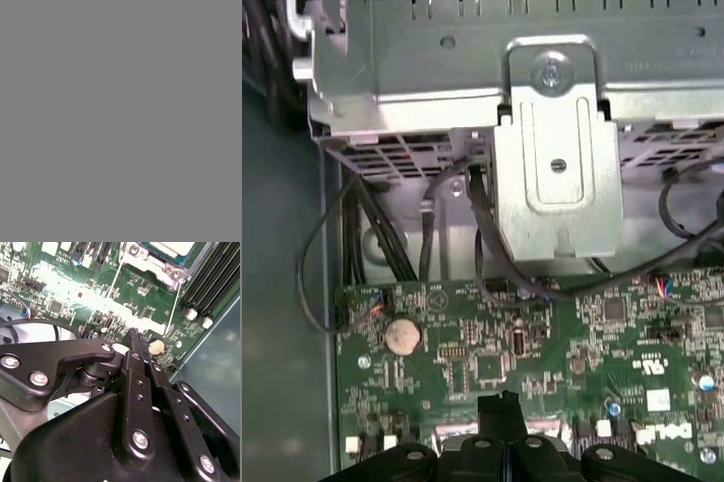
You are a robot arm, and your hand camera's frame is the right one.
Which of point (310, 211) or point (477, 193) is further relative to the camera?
point (310, 211)

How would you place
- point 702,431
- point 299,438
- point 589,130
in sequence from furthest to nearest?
point 702,431
point 299,438
point 589,130

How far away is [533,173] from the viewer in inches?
6.19

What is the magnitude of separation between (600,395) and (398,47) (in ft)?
0.678

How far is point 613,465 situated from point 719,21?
166 mm

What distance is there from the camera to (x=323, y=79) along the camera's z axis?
0.338 feet

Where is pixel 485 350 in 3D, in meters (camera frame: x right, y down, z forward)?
(0.001, 0.063, 0.233)

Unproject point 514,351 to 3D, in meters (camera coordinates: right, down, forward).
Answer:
(0.017, 0.060, 0.218)

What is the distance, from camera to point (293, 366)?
183 millimetres

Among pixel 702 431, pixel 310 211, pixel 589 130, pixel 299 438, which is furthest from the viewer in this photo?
pixel 702 431

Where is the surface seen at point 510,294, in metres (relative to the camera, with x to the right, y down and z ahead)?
(0.016, 0.031, 0.235)

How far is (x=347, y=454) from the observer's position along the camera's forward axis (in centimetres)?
22.4

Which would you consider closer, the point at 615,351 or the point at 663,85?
the point at 663,85

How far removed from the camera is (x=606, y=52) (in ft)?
0.523

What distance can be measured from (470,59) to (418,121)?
3.2 centimetres

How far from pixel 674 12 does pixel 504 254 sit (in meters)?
0.117

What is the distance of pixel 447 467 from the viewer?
0.323ft

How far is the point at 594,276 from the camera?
235 mm

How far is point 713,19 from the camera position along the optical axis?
0.525ft

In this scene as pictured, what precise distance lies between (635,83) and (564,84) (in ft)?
0.090

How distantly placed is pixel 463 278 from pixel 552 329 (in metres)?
0.061

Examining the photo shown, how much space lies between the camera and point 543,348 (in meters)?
0.233
